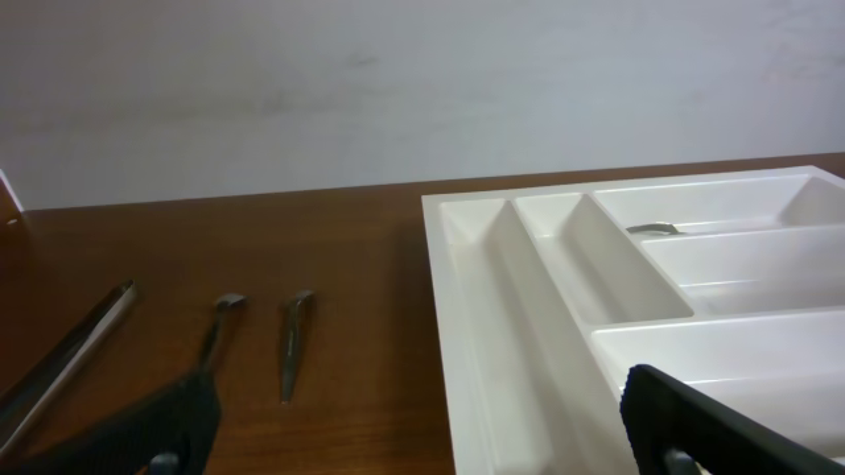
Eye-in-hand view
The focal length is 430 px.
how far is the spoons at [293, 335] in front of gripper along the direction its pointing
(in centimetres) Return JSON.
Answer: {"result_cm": 21.1}
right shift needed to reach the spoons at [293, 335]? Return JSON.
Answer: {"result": false}
